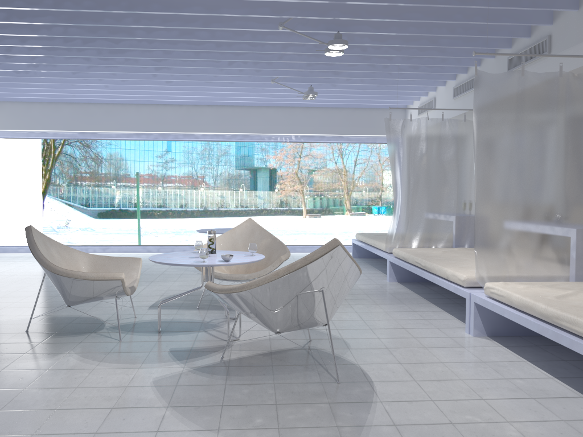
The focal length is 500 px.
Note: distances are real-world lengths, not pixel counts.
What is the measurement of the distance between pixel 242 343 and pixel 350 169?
290 inches

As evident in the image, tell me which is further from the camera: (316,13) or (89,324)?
(316,13)

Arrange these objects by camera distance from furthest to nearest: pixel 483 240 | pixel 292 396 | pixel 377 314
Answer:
pixel 377 314
pixel 483 240
pixel 292 396

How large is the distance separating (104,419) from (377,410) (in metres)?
1.21

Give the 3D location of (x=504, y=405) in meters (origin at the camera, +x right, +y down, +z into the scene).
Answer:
(1.00, 0.88, 2.37)

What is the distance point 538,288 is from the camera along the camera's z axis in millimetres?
3182

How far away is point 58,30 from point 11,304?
8.36ft

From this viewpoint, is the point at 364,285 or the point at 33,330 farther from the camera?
the point at 364,285

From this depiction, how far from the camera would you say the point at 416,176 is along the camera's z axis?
5.76m

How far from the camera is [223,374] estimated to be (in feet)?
9.03

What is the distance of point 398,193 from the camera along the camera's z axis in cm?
578

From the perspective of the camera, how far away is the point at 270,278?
2.60 metres

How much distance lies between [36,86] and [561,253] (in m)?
6.83

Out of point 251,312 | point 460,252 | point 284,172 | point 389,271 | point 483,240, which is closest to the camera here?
point 251,312

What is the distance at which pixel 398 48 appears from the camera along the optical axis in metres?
5.29

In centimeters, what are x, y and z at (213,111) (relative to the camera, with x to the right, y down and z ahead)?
(-129, -177, 831)

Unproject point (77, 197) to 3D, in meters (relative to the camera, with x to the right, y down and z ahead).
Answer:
(-4.21, -0.41, 9.95)

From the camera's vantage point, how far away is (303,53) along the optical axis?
557 centimetres

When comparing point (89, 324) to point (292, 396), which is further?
point (89, 324)

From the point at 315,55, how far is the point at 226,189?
4.98m

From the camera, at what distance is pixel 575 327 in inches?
95.8

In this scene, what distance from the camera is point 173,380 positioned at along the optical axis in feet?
8.74

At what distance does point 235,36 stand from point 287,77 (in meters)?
1.86
